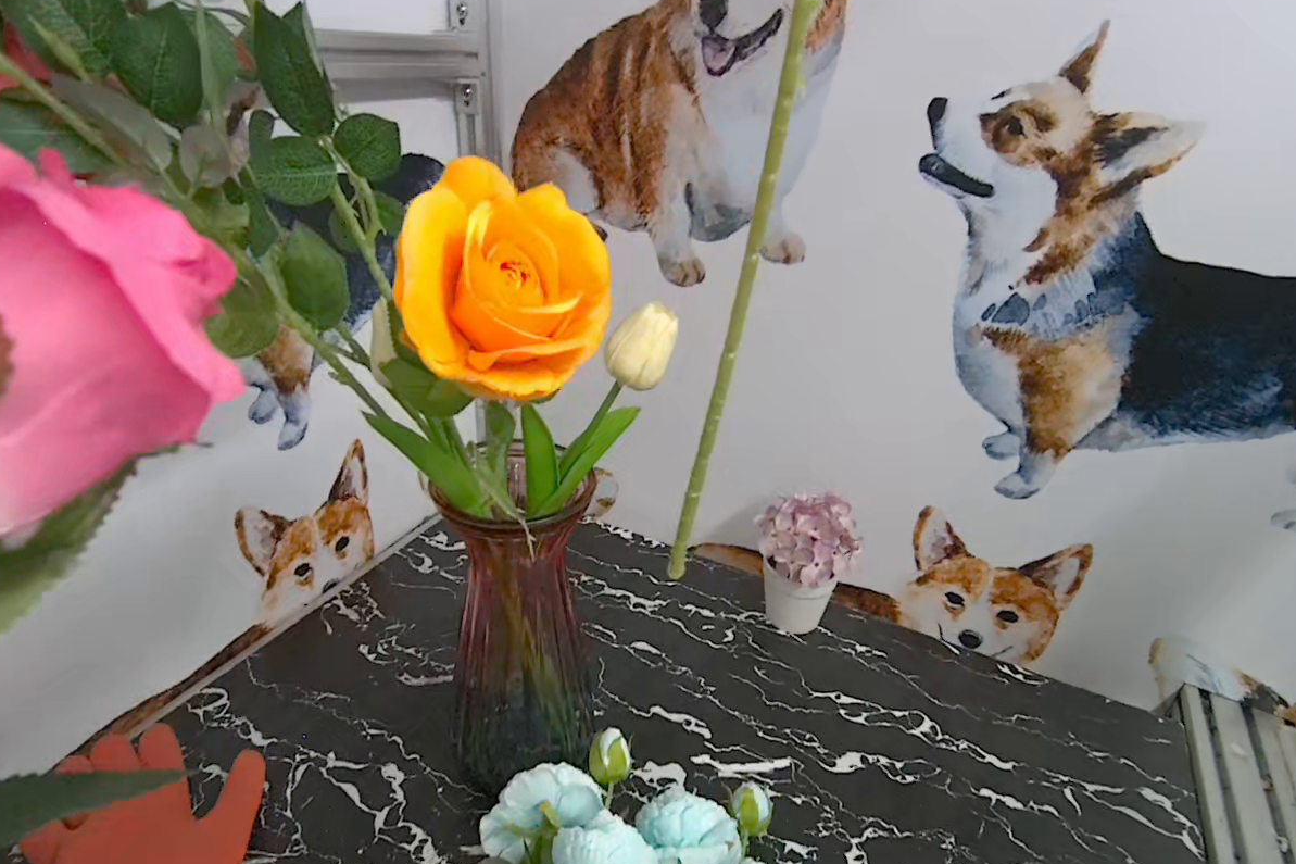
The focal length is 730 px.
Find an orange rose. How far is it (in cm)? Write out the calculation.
Pixel: (505, 262)
Endpoints: (399, 245), (606, 323)
Apparent size = sqrt((606 - 399)^2 + (323 - 245)^2) = 221 px
Real size ≈ 7.1 cm
Depth = focal length * real size / apparent size = 730 * 7.1 / 221 = 23.5 cm
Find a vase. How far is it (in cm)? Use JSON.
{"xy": [519, 684], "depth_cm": 45.1}
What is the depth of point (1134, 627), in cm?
63.4
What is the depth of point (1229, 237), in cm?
49.8
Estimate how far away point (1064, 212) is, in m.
0.538
